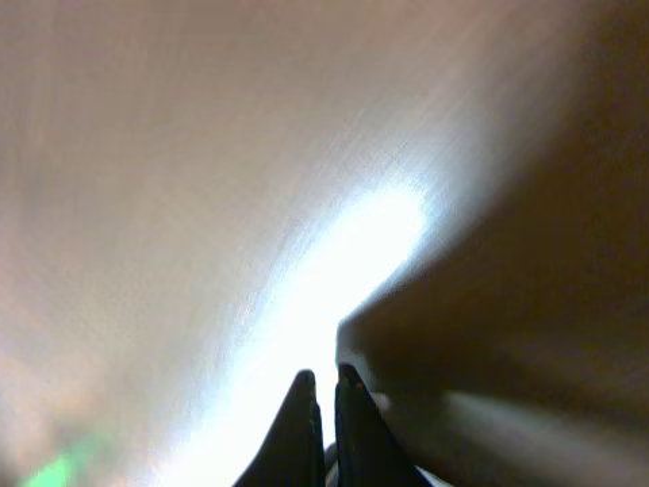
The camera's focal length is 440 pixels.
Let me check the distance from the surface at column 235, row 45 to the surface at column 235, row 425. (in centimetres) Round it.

approximately 10 centimetres

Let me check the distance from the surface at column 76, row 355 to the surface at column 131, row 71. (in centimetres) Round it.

approximately 11 centimetres

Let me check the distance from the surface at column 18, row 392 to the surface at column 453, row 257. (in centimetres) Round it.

approximately 20 centimetres

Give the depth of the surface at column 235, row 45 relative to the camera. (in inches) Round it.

approximately 3 inches

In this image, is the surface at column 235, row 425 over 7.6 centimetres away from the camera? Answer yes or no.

yes

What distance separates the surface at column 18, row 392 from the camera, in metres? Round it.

approximately 0.19 metres

